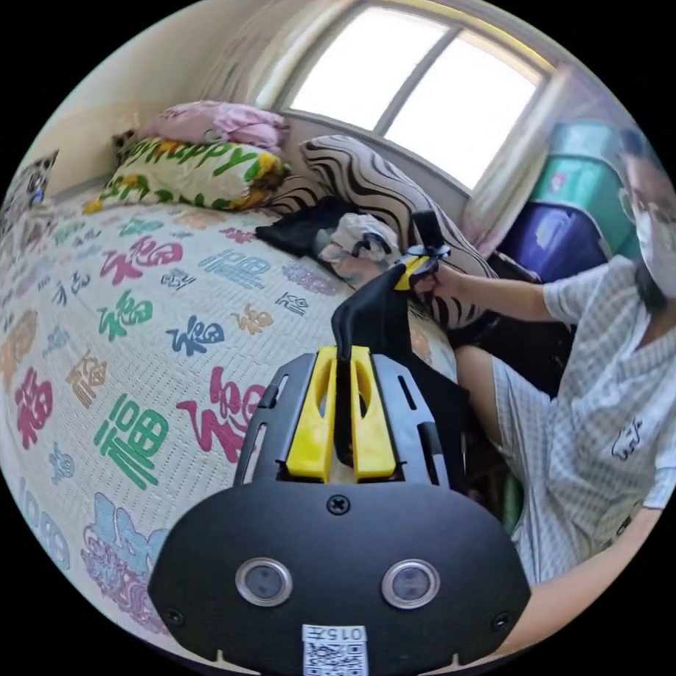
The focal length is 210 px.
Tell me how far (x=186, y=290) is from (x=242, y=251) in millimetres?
274

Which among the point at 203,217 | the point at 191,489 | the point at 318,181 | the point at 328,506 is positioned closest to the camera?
the point at 328,506

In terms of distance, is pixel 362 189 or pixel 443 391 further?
pixel 362 189

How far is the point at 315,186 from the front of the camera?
0.97 m

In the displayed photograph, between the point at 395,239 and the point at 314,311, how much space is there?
42.6 cm

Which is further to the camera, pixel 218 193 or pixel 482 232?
pixel 482 232

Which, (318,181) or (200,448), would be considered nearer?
(200,448)

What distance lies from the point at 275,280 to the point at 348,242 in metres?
0.31

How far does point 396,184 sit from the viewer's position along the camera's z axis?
74.6cm

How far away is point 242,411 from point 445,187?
1.59 m

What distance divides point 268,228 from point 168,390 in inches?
28.49

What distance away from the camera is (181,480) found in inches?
7.56

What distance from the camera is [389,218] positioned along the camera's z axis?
74.9 cm

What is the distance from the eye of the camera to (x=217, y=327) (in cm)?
38.3

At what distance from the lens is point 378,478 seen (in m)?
0.06

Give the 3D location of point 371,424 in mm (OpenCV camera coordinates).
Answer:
(13, 34, 75)

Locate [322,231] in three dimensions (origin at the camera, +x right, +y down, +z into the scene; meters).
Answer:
(-0.064, -0.427, 0.768)

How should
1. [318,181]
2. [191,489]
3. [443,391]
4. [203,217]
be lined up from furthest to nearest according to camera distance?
1. [318,181]
2. [203,217]
3. [443,391]
4. [191,489]

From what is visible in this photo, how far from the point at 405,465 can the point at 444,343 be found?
79.5 centimetres

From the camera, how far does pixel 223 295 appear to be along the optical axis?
45.0 centimetres

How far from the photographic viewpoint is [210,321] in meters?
0.39

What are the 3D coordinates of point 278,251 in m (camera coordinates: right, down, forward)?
(-0.219, -0.314, 0.703)

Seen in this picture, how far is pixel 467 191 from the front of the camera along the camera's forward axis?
1029 mm
